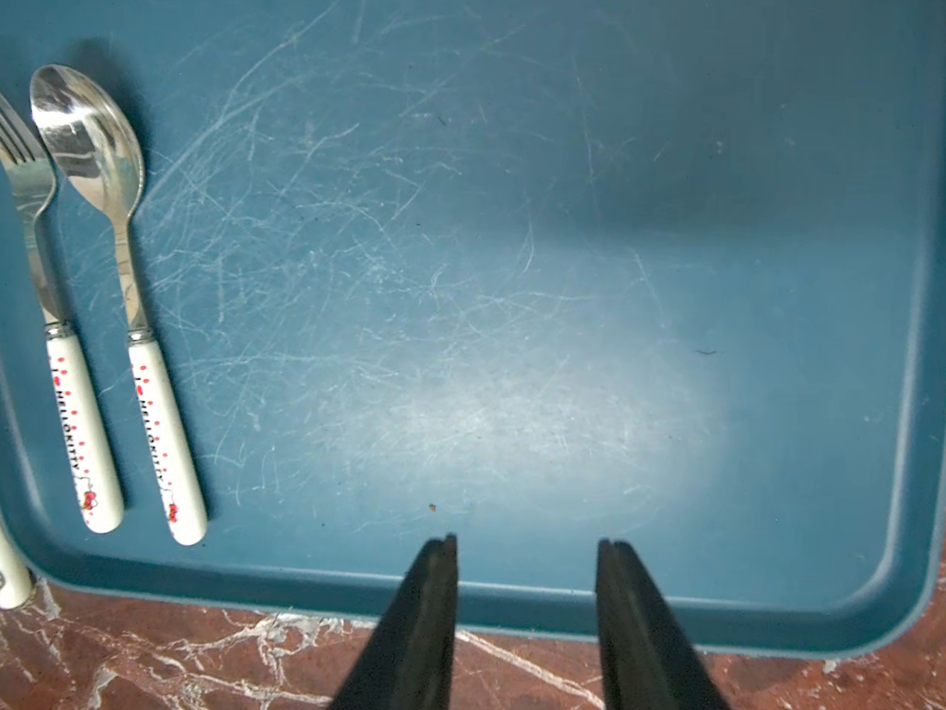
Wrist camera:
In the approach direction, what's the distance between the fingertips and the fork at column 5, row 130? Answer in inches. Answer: 5.2 inches
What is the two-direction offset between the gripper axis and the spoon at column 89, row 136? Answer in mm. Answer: left: 152 millimetres and up: 52 millimetres
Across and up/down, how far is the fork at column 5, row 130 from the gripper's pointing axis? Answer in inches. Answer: left: 7.9 inches and up: 2.0 inches
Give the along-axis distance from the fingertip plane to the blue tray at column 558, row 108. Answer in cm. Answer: 10.9 centimetres
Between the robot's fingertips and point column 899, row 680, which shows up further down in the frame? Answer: point column 899, row 680
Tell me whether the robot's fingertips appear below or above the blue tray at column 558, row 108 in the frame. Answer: below
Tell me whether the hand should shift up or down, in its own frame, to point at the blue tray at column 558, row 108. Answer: up
